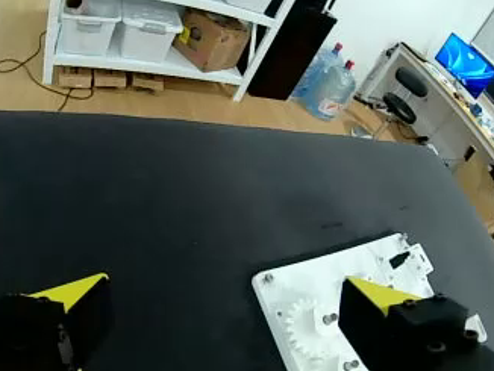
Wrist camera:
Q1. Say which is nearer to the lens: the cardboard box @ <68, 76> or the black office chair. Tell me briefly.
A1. That's the cardboard box.

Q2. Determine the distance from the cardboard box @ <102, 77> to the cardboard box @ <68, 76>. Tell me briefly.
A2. I get 0.168 metres.

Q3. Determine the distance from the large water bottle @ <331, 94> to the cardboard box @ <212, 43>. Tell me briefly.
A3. Around 0.883 metres, point to point.

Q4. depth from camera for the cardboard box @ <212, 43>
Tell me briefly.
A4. 1.521 metres.

